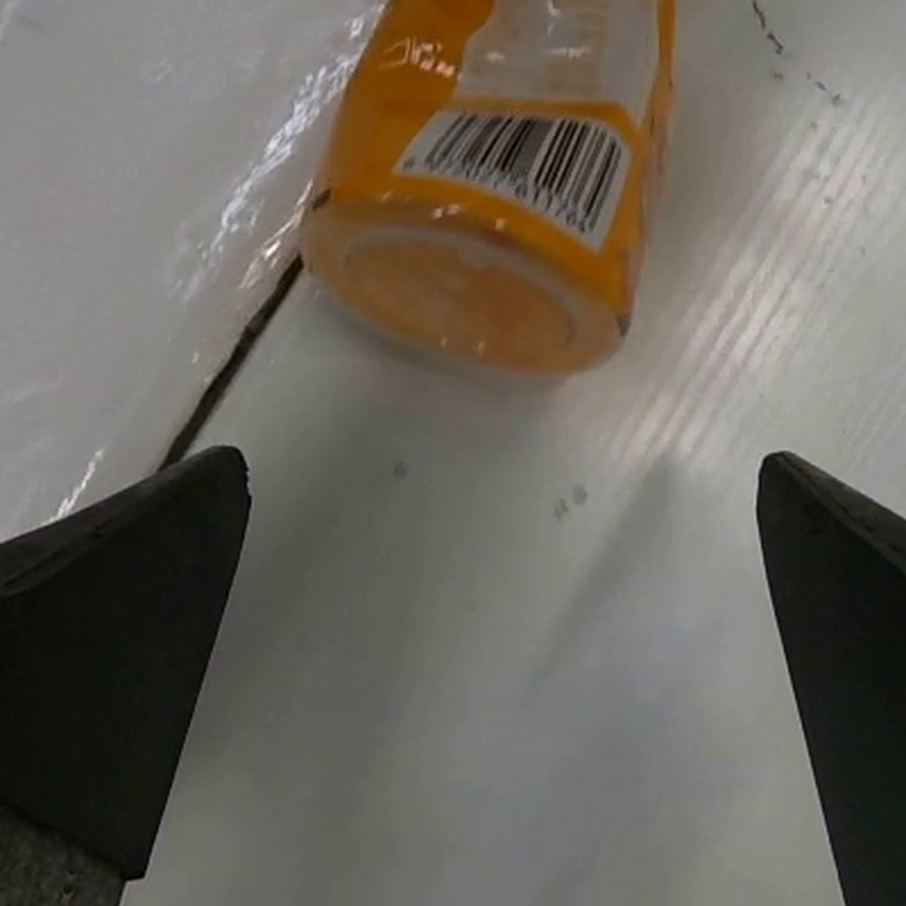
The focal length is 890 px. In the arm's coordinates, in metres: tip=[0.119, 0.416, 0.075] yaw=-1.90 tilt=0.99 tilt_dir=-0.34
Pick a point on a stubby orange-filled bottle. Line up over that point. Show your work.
Stubby orange-filled bottle: at (494, 159)
Spot straight below the gripper: (505, 467)
Error right in the image ≈ 0.000 m
Error up in the image ≈ 0.051 m
Image right, in the arm's axes = (cos(yaw), sin(yaw)) = (cos(-1.90), sin(-1.90)) = (-0.323, -0.946)
Image up, in the arm's axes = (-sin(yaw), cos(yaw)) = (0.946, -0.323)
Move = error right × image right + error up × image up = 0.000 × (-0.323, -0.946) + 0.051 × (0.946, -0.323) = (0.048, -0.016) m
Target = tip + move = (0.119, 0.416) + (0.048, -0.016) = (0.167, 0.400) m
Length of the move = √(0.048² + (-0.016)²) = 0.051 m
Lined up before moving (within 0.02 m)? 0.051 ≥ 0.02, so no
